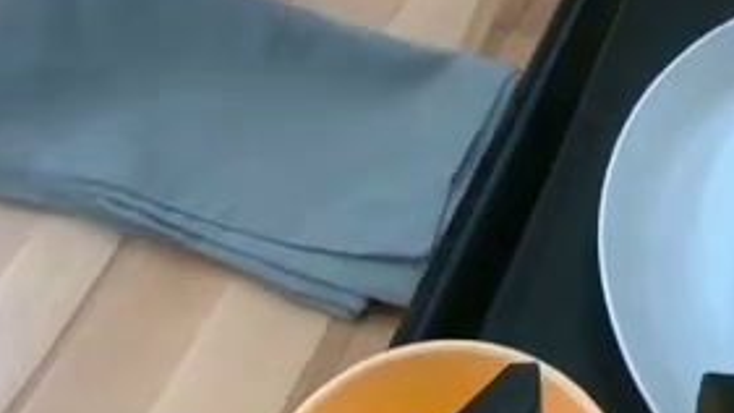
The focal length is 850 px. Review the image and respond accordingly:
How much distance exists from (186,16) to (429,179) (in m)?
0.149

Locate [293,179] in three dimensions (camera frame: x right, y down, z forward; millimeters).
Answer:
(-27, -10, 347)

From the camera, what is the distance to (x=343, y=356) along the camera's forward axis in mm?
310

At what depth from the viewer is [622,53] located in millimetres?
362

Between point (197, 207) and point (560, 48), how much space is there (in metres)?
0.158

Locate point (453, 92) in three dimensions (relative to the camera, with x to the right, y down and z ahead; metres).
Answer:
(0.038, -0.048, 0.362)

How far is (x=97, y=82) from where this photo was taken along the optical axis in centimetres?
40.1

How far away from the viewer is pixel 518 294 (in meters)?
0.306

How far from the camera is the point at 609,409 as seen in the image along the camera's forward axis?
27.4 centimetres

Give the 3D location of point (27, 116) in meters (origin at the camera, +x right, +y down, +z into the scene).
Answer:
(-0.139, -0.037, 0.394)

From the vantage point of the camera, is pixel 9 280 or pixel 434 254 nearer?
pixel 434 254

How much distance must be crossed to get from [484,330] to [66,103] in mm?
211

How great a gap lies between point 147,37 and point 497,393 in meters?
0.352

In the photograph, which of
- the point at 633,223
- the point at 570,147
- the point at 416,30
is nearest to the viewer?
the point at 633,223

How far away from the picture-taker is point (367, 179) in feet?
1.107

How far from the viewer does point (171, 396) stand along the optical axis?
1.038 feet

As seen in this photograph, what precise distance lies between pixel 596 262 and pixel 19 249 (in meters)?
0.228

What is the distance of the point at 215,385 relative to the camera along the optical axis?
0.315 meters

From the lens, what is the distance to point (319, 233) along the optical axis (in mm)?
329

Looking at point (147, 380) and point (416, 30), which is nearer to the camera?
point (147, 380)

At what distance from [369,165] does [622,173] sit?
0.100 m

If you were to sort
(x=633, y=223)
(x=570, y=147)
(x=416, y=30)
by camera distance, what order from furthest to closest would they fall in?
(x=416, y=30)
(x=570, y=147)
(x=633, y=223)
